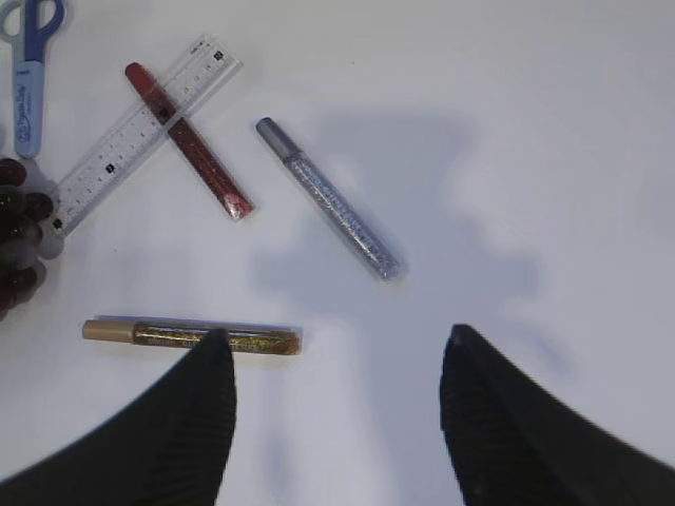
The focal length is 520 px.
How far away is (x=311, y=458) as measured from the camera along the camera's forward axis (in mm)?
294

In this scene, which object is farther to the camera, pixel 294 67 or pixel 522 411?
pixel 294 67

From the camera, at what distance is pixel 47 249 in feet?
1.097

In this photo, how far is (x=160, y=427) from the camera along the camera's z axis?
0.078 m

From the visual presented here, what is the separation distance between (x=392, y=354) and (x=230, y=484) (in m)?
0.118

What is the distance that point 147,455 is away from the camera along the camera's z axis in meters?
0.071

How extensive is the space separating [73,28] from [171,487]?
1.239ft

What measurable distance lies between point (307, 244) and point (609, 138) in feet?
0.630

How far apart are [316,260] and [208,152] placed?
98 millimetres

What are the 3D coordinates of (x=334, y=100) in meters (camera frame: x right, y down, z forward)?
(-0.003, -0.086, 0.336)

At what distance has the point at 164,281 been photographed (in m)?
0.323

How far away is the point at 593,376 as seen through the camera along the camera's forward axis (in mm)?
288

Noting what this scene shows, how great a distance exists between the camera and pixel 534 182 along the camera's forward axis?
31.2 centimetres

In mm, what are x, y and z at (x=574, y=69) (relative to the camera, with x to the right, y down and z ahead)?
(145, -102, 323)

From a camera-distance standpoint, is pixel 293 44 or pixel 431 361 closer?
pixel 431 361

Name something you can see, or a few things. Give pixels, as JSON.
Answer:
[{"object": "gold glue pen", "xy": [191, 335]}]

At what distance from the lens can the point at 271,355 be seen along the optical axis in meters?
0.307
